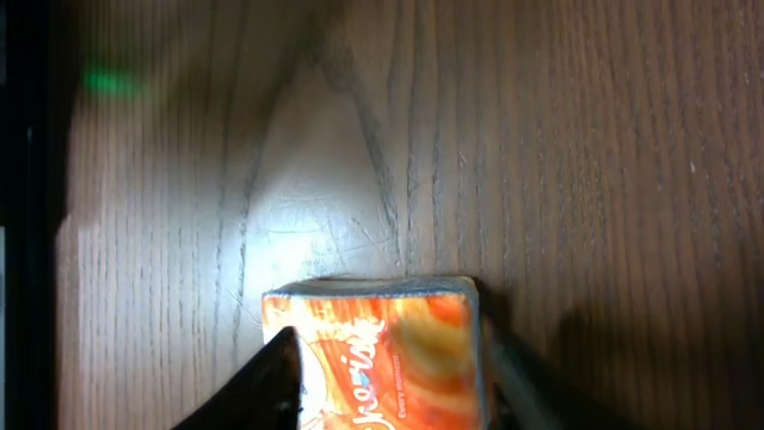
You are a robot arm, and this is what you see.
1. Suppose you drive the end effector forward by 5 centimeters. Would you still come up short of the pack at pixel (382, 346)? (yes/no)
no
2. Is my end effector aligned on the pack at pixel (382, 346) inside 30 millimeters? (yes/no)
yes
